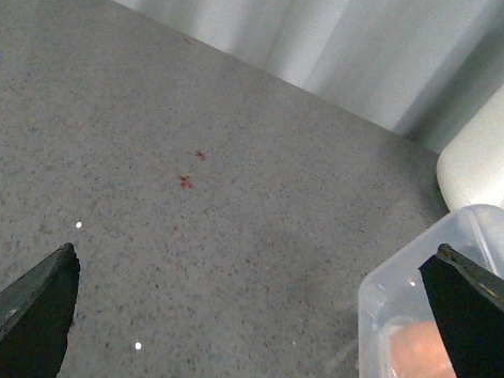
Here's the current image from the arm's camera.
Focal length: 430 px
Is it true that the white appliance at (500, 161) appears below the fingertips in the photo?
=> no
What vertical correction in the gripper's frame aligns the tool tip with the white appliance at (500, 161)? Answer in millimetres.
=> 126mm down
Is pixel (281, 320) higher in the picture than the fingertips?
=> no
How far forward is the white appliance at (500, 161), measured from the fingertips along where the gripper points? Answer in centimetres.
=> roughly 28.0cm
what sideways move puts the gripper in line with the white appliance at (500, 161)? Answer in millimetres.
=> 268mm to the right
